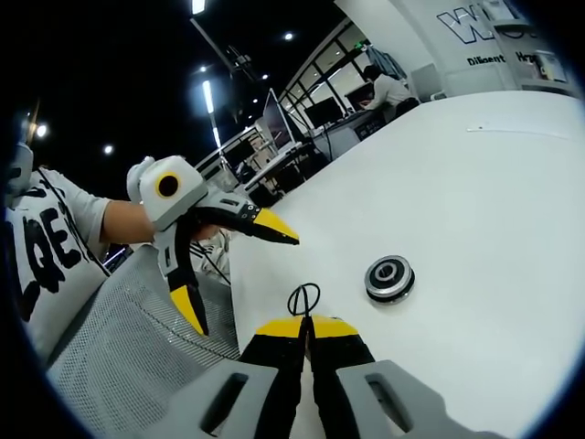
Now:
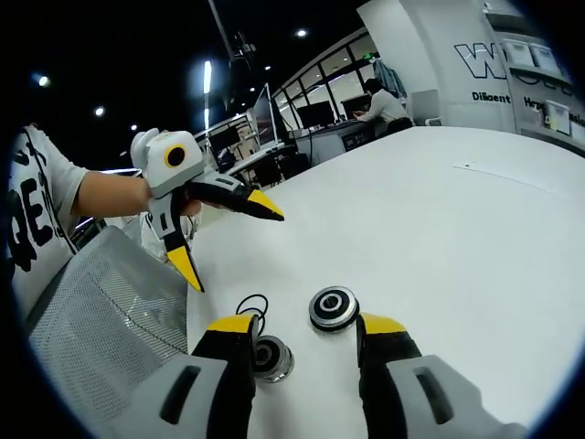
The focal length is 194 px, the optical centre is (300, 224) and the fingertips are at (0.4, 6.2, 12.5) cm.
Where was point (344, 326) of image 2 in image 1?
[402, 292]
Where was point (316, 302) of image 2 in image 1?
[371, 273]
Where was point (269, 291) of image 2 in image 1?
[318, 278]
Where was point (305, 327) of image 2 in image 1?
[363, 303]
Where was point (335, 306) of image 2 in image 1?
[391, 275]
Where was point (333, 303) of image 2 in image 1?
[388, 272]
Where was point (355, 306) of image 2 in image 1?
[410, 272]
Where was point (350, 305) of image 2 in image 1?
[405, 272]
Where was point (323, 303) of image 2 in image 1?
[378, 273]
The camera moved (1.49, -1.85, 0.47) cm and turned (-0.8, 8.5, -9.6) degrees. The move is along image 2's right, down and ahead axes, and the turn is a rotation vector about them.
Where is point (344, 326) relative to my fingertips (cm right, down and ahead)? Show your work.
In image 1: (402, 292)
Lens distortion: noticeable, but triangulation still works here
Corrected for the turn = (402, 292) rotated by (0.8, -8.5, 9.6) degrees = (356, 298)
Disparity in y = 298 - 326 = -28 px
Pixels from centre = 298 - 224 = 74 px
Depth = (focal length × move down - pixels from centre × move ahead) / disparity = (194 × (-1.85) - 74 × 0.47) / (-28) = (-358.9 - 34.78) / (-28) = -393.68 / (-28) = 14.1 cm
Right of the camera ≈ 3.6 cm
Down from the camera ≈ 8.4 cm
Offset = (right, down, depth) - fingertips = (3.6, 8.4, 14.1) - (0.4, 6.2, 12.5) = (3.2, 2.2, 1.6) cm
Would the fingertips close on that exact spot? no
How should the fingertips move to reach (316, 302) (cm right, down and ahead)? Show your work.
In image 1: (371, 273)
Lens distortion: small
Corrected for the turn = (371, 273) rotated by (0.8, -8.5, 9.6) degrees = (331, 277)
Disparity in y = 277 - 302 = -25 px
Pixels from centre = 277 - 224 = 53 px
Depth = (focal length × move down - pixels from centre × move ahead) / disparity = (194 × (-1.85) - 53 × 0.47) / (-25) = (-358.9 - 24.91) / (-25) = -383.81 / (-25) = 15.4 cm
Right of the camera ≈ 1.3 cm
Down from the camera ≈ 6.6 cm
Offset = (right, down, depth) - fingertips = (1.3, 6.6, 15.4) - (0.4, 6.2, 12.5) = (0.9, 0.4, 2.9) cm
Would the fingertips close on that exact spot? no
